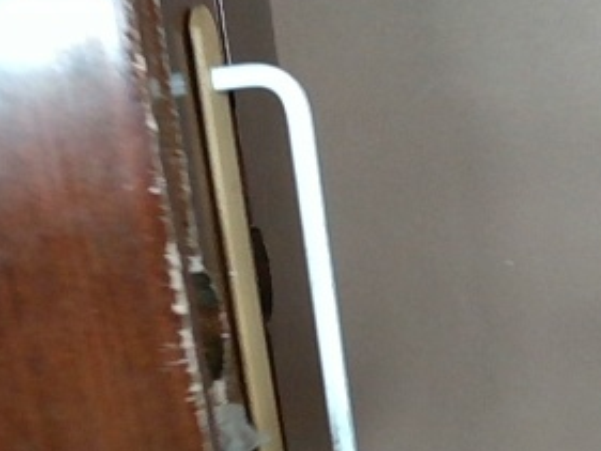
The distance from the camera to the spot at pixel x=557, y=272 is 43.1 centimeters.
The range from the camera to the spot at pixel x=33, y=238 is 24.3 centimeters.
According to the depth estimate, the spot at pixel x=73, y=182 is 23.8 centimeters from the camera.
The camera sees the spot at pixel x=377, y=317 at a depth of 45.1 centimeters.
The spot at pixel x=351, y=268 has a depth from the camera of 44.9 centimeters.
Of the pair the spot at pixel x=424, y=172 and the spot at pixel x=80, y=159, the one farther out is the spot at pixel x=424, y=172.
